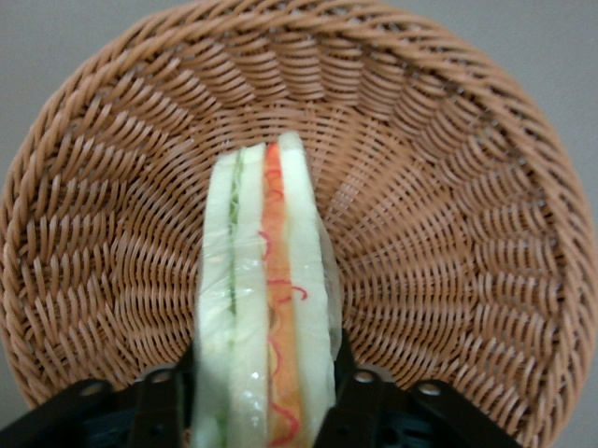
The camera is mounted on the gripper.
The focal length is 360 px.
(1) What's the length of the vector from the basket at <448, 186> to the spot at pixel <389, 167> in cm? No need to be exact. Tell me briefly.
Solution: The estimated distance from the spot at pixel <389, 167> to the basket at <448, 186> is 3 cm.
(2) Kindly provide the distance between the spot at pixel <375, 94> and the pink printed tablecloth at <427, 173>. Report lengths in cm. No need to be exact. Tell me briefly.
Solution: I can't see the pink printed tablecloth here.
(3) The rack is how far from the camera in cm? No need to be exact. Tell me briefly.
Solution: There isn't a rack in this view.
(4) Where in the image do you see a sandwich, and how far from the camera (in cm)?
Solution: <266, 308>, 13 cm
